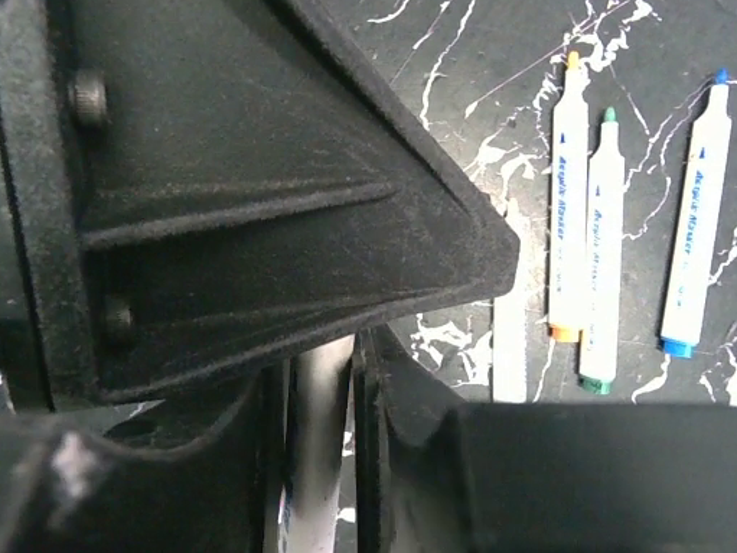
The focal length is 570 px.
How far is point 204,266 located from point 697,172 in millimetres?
206

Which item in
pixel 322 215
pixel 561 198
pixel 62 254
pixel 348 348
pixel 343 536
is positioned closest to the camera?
pixel 62 254

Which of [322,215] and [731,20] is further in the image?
[731,20]

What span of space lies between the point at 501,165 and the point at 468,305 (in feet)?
0.189

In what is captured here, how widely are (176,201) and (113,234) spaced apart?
0.010 meters

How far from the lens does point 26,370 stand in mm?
68

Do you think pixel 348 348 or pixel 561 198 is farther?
pixel 561 198

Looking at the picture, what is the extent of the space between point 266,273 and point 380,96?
32mm

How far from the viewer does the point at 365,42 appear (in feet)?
0.736

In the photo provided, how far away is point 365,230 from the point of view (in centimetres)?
9.2

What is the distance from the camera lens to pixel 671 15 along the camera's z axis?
221 millimetres

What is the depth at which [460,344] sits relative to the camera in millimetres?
233

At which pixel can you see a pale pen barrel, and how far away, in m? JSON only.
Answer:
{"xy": [320, 477], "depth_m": 0.122}

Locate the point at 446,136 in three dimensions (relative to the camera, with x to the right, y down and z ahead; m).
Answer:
(0.031, -0.056, 0.227)

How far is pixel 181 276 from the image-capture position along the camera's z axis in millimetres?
80

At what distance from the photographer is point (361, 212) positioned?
0.091 metres

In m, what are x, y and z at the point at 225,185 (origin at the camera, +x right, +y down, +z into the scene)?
(-0.020, -0.013, 0.078)

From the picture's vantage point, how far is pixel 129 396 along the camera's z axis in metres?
0.075
